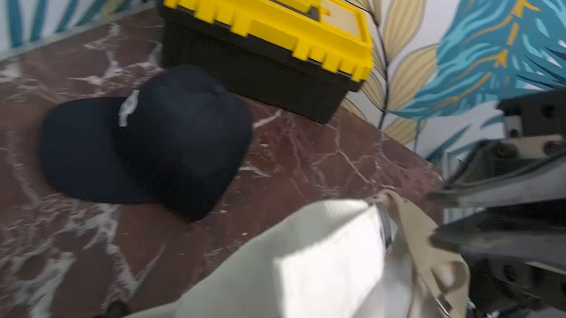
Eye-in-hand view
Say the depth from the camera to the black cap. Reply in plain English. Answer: I'd say 35.5 centimetres.
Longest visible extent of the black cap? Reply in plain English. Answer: That's around 24.3 centimetres.
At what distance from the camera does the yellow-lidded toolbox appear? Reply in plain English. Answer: Roughly 49.4 centimetres.
